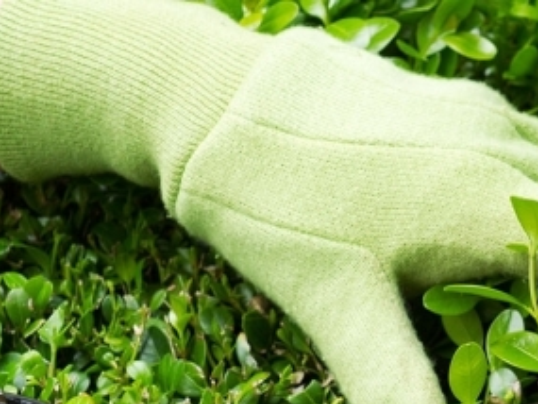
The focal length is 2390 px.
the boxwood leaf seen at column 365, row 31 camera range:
84 cm.
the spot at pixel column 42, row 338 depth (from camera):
77 cm.
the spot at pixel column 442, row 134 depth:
77 cm.
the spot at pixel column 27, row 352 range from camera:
78 cm.
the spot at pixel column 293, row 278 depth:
78 cm.
